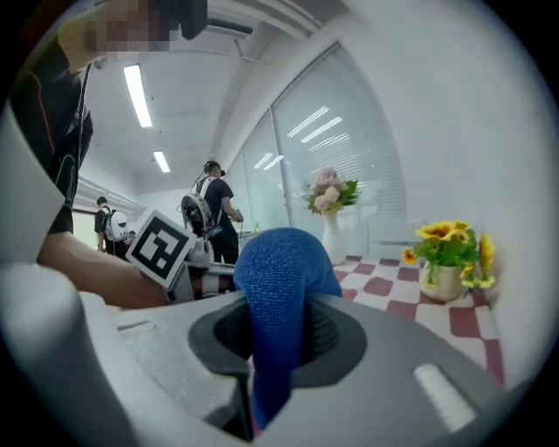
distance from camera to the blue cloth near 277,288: 7.6 cm.
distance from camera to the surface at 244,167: 223.9 cm.
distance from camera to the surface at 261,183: 183.5 cm.
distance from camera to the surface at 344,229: 94.5 cm.
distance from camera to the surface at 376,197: 72.3 cm.
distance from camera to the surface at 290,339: 6.8 cm.
